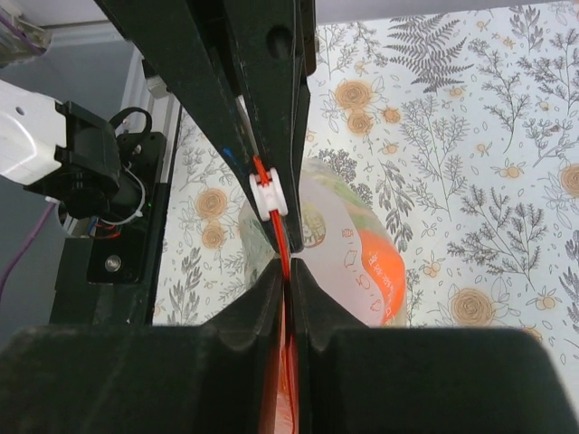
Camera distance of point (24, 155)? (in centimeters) ~27.6 cm.
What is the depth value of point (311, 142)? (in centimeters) ~43.3 cm.
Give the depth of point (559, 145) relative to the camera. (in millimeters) ~384 mm.
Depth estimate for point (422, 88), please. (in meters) ~0.431 m.
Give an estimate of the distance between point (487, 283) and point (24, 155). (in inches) ~16.9 in.
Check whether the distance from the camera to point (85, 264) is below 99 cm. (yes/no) Yes.
